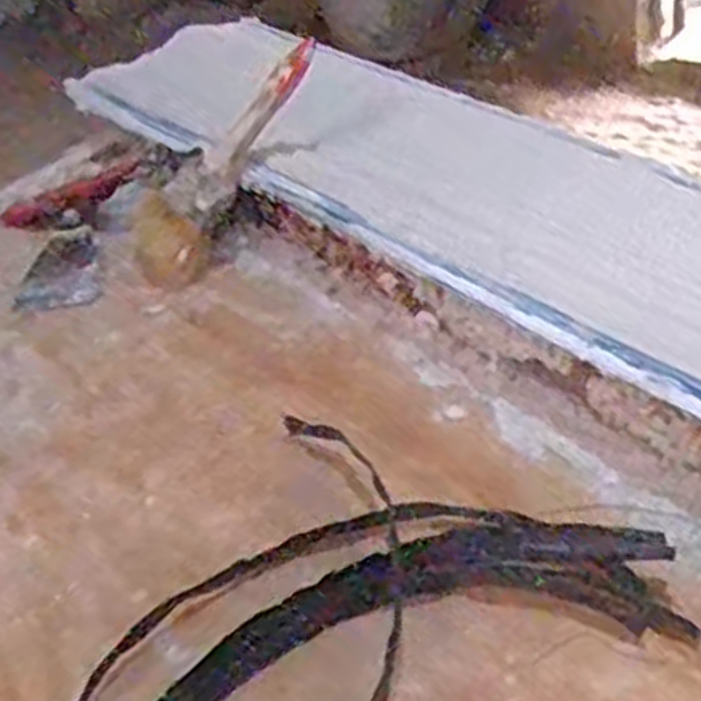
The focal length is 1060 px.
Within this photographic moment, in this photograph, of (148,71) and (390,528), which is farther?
(148,71)

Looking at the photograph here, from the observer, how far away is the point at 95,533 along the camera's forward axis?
57.8 cm

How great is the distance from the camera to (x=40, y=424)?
0.66 metres

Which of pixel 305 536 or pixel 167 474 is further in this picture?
pixel 167 474

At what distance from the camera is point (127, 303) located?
749mm

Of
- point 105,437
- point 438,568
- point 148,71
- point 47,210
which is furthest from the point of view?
point 148,71

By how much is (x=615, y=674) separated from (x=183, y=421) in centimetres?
29.4

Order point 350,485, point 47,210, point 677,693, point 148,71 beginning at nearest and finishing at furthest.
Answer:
point 677,693 < point 350,485 < point 47,210 < point 148,71

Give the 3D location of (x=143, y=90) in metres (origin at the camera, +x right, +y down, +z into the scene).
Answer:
(-0.190, -0.241, 0.999)

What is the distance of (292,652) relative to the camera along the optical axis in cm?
49.7

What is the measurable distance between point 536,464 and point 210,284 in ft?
0.95

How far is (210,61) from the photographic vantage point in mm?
1054

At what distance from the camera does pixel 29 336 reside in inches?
28.52

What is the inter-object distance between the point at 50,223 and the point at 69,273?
2.68 inches

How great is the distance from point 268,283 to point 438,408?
0.623 ft

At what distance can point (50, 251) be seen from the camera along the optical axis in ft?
2.66

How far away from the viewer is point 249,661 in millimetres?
493

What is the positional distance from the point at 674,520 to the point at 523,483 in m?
0.08

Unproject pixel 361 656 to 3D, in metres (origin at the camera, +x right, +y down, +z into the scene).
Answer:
(0.006, 0.140, 0.488)

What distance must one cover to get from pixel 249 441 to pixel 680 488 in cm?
24.3

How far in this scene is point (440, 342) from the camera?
67.4 cm

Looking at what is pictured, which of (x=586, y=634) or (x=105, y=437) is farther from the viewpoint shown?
(x=105, y=437)

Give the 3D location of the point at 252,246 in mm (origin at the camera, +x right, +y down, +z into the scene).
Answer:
(-70, -76, 780)
